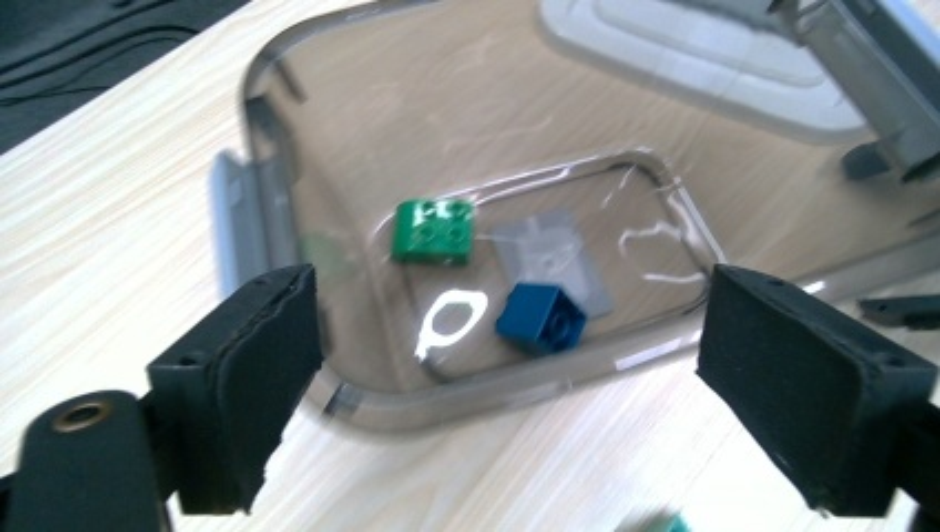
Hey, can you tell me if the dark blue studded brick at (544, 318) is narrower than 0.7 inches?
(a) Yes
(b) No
b
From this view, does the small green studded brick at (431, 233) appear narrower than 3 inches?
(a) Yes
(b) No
a
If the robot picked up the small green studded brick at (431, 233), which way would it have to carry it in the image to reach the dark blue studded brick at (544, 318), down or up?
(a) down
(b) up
a
